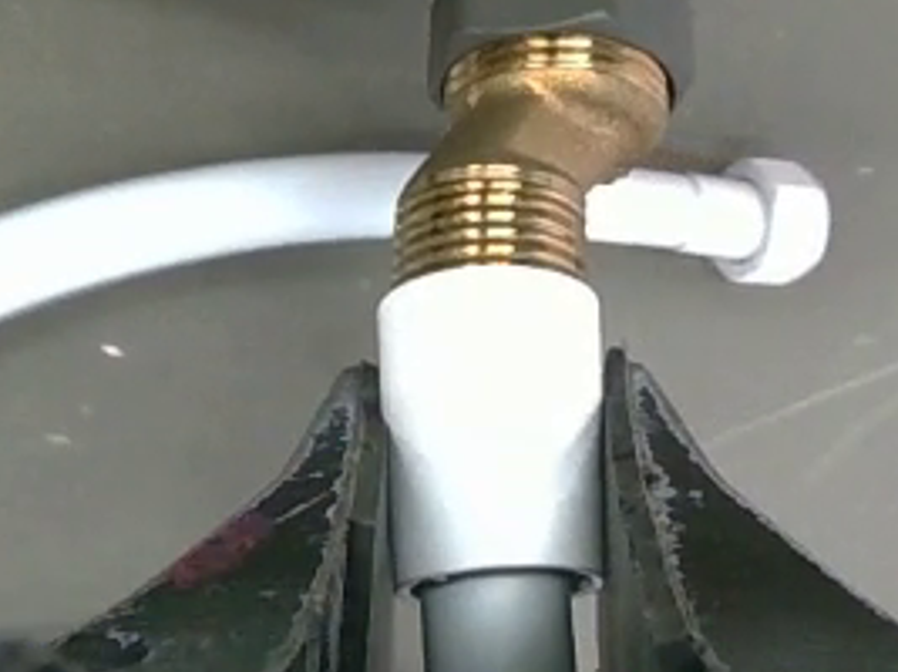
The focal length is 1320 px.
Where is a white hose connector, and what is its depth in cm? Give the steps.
Position in the image: (489, 347)
Endpoints: (487, 266), (498, 568)
Apparent size = √((498 - 487)² + (568 - 266)²) = 302 px
Real size ≈ 2.8 cm
Depth = focal length · real size / apparent size = 1320 · 2.8 / 302 = 12.2 cm
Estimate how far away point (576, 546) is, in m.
0.12
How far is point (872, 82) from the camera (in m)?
0.29
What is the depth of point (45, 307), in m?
0.20
